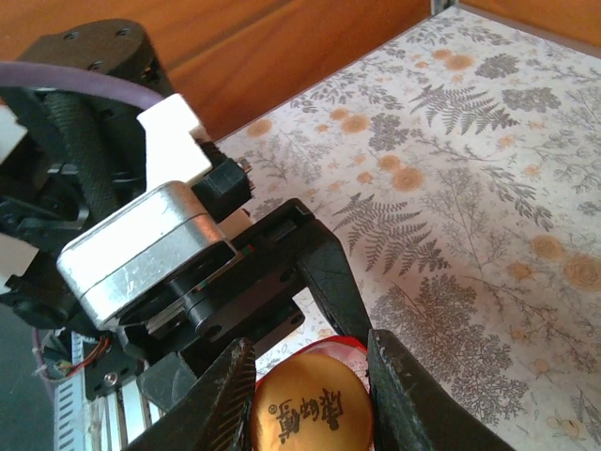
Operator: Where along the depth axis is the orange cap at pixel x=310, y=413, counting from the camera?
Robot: I'd say 81 mm.
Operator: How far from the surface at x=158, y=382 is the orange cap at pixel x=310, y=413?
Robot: ~83 mm
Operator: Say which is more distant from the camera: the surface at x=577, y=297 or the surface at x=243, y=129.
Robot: The surface at x=243, y=129 lies farther out.
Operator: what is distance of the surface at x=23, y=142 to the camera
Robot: Approximately 215 mm.
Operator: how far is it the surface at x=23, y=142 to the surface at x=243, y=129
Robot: I'd say 461 mm.
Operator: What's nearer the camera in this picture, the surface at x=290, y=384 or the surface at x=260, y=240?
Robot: Going with the surface at x=290, y=384.
